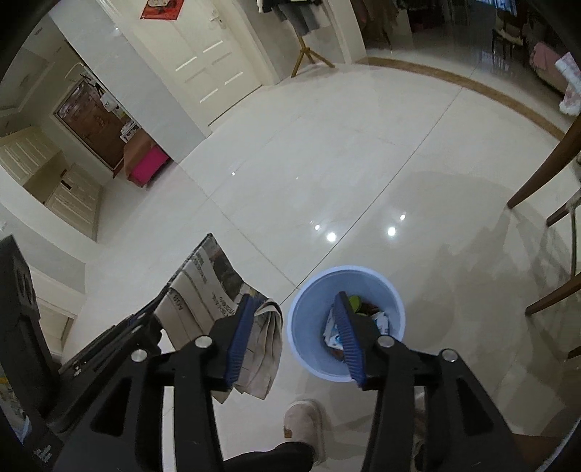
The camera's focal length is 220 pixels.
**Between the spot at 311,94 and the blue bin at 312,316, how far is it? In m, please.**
1.591m

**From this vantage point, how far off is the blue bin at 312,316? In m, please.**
0.534m

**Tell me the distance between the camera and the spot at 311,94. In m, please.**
1.430m

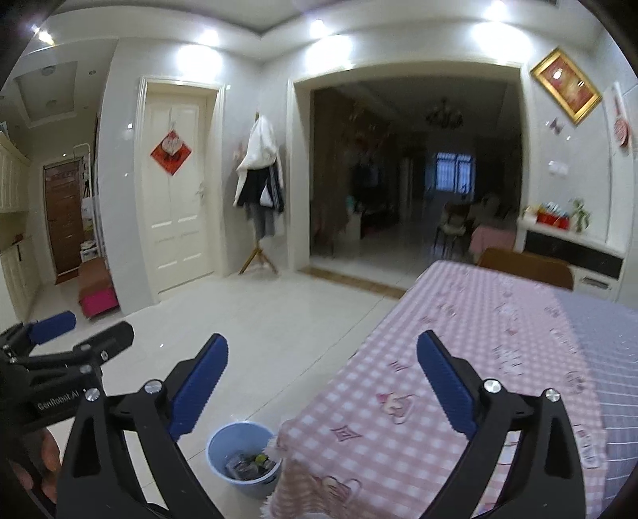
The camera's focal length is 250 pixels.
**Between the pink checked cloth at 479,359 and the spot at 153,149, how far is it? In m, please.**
2.675m

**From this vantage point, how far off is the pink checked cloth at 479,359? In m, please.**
0.335m

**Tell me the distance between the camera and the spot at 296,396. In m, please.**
1.093m

